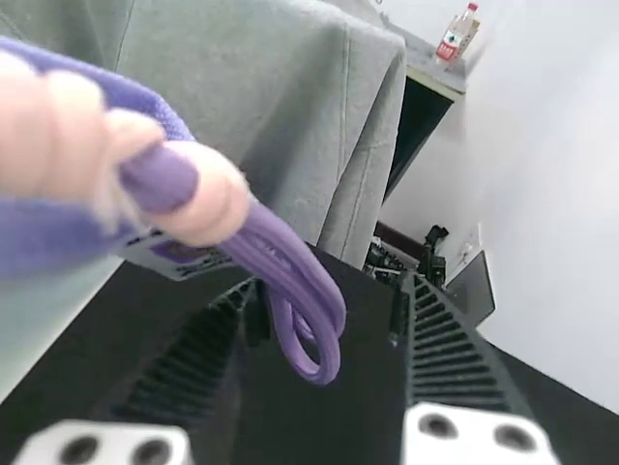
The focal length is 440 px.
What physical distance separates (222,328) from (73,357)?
0.670 feet

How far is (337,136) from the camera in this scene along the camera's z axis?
0.570 m

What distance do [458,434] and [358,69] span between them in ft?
1.699

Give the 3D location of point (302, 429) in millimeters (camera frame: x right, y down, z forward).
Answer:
(-1, 132, 290)

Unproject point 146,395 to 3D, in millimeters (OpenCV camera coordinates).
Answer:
(-31, 33, 87)

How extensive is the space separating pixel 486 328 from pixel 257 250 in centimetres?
123.7

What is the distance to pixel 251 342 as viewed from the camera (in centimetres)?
11.9

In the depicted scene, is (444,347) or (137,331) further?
(137,331)

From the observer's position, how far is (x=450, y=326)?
107 mm

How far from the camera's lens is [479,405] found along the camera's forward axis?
0.086 meters

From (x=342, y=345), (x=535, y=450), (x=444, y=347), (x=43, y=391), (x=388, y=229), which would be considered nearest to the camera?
(x=535, y=450)

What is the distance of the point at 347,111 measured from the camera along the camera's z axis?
1.829ft

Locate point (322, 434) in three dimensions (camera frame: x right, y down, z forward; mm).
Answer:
(12, 137, 294)

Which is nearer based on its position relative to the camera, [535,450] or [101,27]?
[535,450]

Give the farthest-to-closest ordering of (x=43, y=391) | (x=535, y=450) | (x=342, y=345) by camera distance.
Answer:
1. (x=342, y=345)
2. (x=43, y=391)
3. (x=535, y=450)

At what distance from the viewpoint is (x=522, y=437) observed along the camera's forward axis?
7.6 cm

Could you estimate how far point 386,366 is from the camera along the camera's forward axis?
0.366 metres

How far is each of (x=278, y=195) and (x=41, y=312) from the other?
390 mm

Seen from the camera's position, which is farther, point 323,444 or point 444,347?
point 323,444

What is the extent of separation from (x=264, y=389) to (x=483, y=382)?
0.768 feet

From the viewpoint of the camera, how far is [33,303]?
28.3 cm

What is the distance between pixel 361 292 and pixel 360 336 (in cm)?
6.0

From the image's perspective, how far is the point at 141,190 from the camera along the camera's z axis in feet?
0.264
